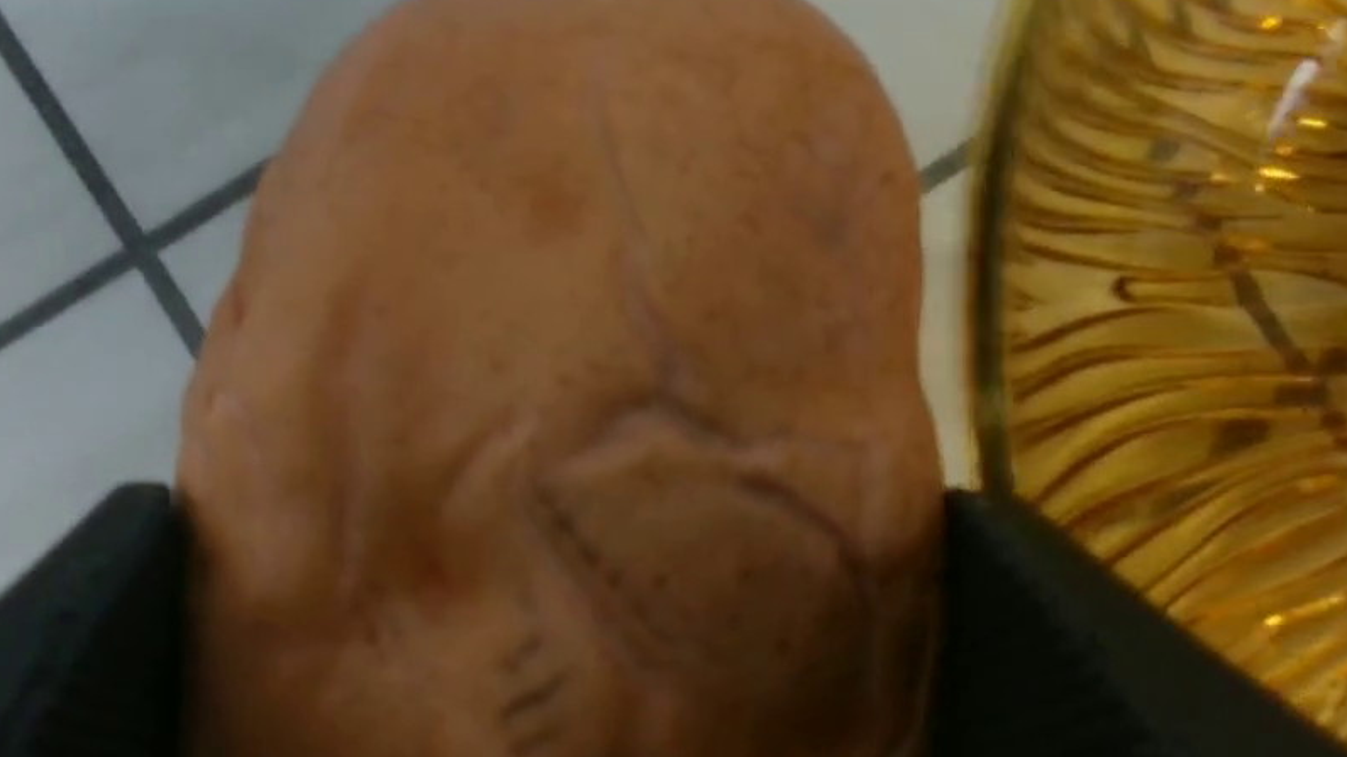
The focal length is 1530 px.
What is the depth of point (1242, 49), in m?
0.159
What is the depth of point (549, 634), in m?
0.094
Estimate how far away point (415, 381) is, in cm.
9.8
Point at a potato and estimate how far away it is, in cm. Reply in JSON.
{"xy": [575, 326], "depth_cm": 9.7}
